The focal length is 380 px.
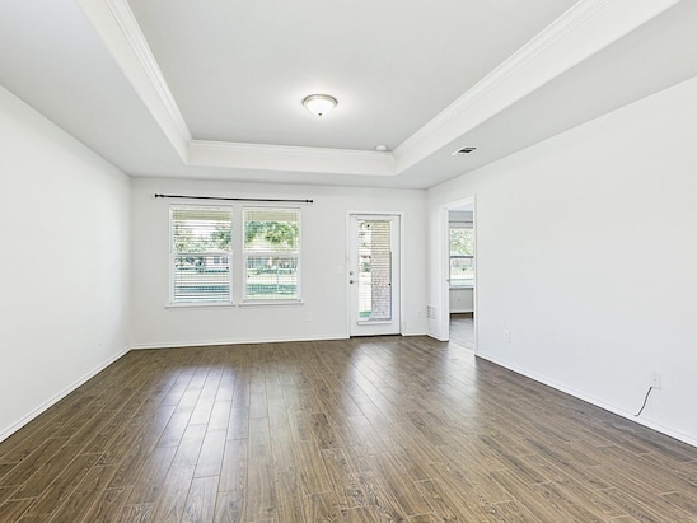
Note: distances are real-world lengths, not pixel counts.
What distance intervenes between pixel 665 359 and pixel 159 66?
4.46m

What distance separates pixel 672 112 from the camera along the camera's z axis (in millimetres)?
2801

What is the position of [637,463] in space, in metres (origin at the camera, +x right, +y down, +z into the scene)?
(1.80, 1.26, 2.41)

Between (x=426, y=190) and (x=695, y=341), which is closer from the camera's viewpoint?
(x=695, y=341)

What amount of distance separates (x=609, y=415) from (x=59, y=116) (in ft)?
17.2

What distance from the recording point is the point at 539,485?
216 centimetres

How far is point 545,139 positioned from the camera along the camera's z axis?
3936 millimetres

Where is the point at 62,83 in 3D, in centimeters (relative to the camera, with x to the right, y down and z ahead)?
(-200, -125, 261)

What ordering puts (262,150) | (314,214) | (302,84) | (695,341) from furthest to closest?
(314,214), (262,150), (302,84), (695,341)

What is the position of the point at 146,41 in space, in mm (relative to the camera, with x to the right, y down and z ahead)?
(-1419, -1545, 2633)

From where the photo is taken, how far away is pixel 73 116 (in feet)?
10.4

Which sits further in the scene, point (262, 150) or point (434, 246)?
point (434, 246)

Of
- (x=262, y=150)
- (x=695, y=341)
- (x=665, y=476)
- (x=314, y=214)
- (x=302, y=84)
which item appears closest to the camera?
(x=665, y=476)

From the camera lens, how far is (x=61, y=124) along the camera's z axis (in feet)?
11.0

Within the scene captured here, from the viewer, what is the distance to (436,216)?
620cm

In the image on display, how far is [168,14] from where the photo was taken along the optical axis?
2.36 metres

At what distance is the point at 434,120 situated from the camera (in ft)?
13.5

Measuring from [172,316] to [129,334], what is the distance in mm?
607

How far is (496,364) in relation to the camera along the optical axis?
4.71 metres

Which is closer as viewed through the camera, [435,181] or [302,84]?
[302,84]

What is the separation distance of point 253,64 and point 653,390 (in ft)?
13.0

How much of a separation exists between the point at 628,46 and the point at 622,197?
1.30m

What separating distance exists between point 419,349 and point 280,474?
11.7 feet
